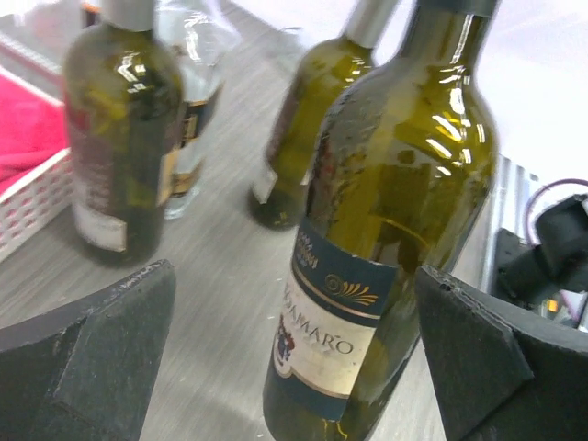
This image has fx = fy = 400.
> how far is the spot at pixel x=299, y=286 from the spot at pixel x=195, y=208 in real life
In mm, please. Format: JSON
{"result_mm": 290}
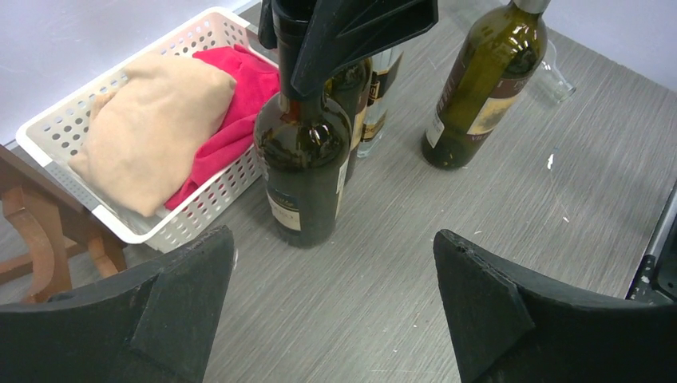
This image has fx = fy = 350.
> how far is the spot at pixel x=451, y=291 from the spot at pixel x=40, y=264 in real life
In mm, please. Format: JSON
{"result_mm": 292}
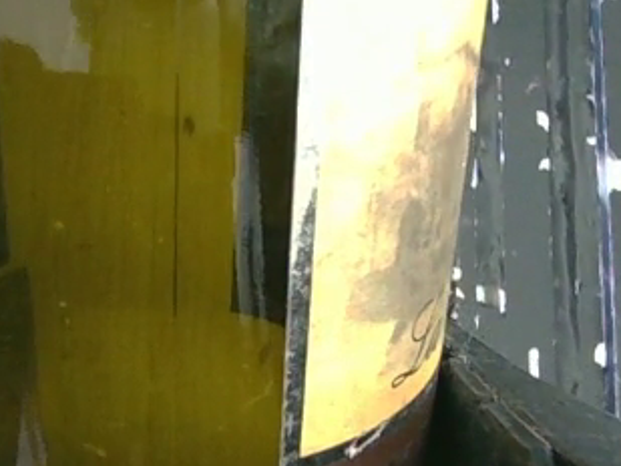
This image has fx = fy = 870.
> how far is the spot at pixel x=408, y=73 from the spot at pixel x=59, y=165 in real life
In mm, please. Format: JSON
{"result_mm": 32}
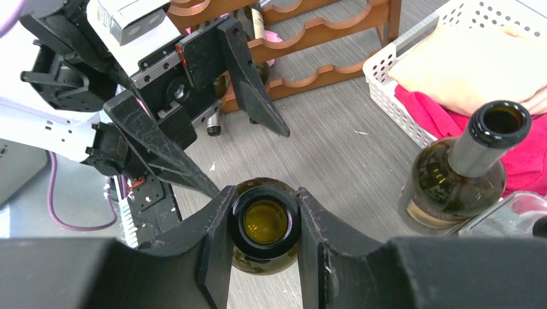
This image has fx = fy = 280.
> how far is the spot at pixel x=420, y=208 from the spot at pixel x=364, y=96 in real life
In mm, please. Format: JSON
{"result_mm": 282}
